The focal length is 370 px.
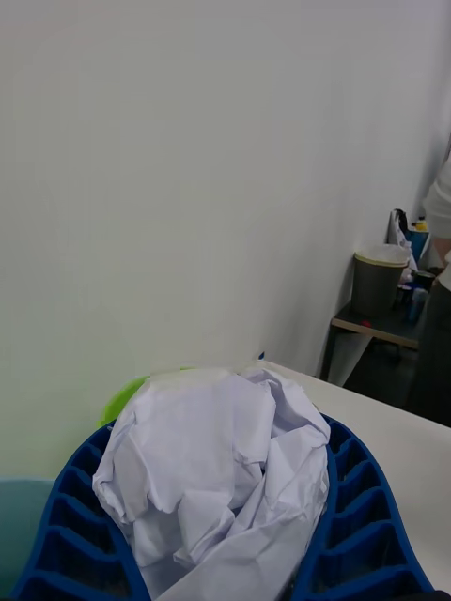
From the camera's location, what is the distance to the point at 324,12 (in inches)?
28.23

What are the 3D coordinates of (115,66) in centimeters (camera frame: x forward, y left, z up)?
(36.6, 10.9, 23.6)

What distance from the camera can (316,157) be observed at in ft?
2.87

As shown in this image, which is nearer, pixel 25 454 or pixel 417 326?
pixel 25 454

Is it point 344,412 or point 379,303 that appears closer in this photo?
point 344,412

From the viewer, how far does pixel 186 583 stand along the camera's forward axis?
2.99 inches

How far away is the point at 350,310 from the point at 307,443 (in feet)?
5.05

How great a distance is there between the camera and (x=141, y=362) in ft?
1.74

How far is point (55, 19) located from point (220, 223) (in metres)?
0.34

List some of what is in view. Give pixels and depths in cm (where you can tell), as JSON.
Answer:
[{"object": "green bin", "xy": [126, 399]}, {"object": "trash", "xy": [222, 470], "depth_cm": 8.7}]

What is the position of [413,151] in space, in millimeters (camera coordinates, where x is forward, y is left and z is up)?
(1975, -1022, 813)

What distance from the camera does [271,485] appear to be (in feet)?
0.28

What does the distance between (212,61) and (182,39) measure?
2.56 inches

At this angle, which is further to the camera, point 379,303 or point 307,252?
point 379,303

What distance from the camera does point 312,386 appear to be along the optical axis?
2.618ft

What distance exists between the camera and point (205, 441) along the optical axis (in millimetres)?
92

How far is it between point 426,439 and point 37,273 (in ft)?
2.25

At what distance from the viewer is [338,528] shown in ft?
0.29
